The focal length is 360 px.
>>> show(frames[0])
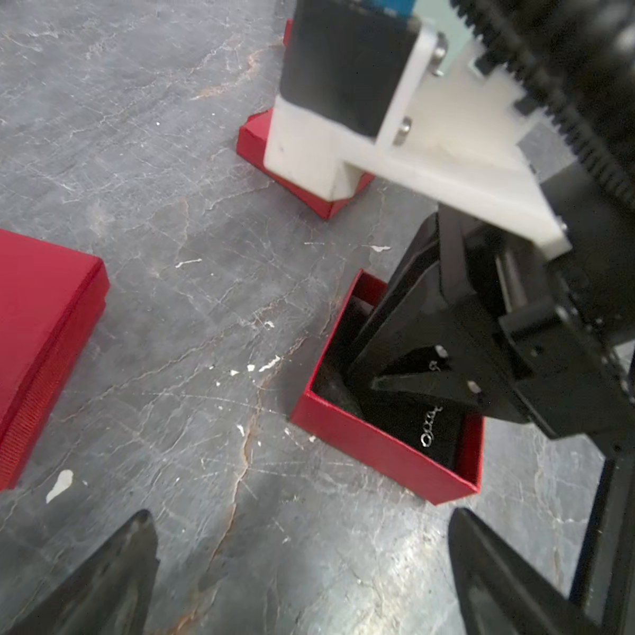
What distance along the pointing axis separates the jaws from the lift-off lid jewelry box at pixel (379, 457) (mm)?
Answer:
57
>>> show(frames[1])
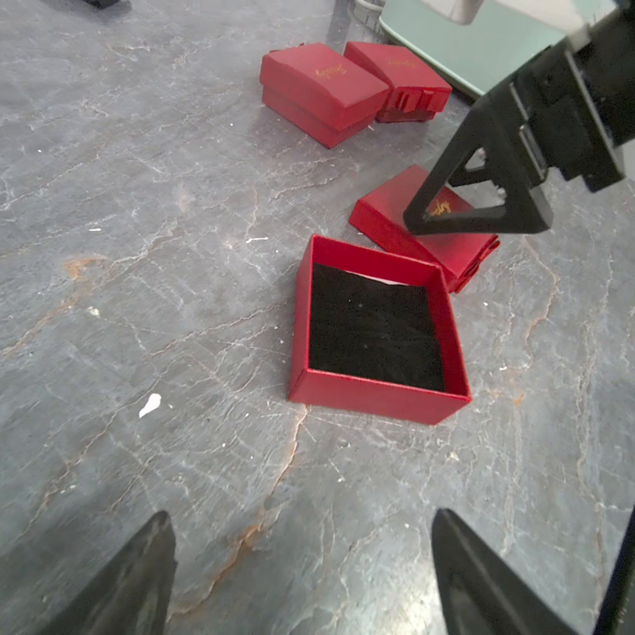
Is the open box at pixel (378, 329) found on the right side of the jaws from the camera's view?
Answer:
Yes
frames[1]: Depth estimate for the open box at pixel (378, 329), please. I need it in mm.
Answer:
202
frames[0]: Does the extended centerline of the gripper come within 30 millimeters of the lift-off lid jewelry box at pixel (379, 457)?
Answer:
No
